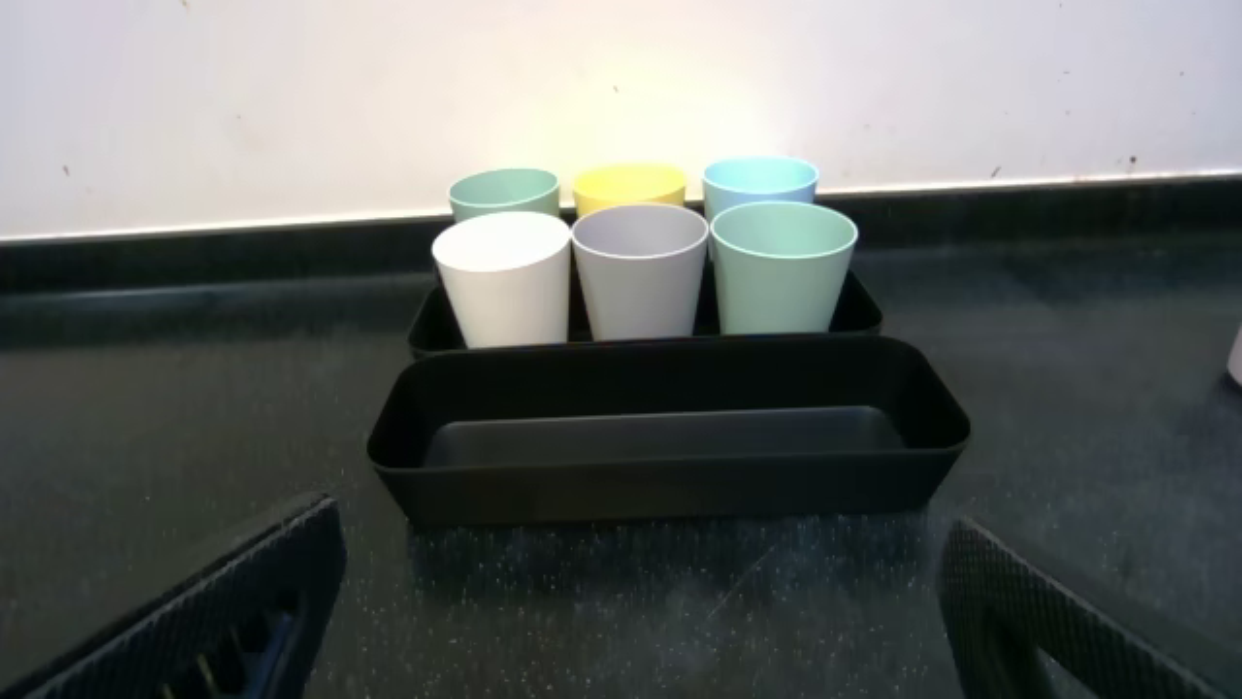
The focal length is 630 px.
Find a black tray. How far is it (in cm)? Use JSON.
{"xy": [796, 424], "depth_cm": 33.5}
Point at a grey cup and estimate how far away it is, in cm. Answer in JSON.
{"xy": [631, 294], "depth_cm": 34.3}
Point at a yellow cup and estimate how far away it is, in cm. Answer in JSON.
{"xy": [614, 185], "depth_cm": 42.2}
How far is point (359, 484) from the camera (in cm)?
31.9
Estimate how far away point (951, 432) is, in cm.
27.1
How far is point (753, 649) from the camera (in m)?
0.231
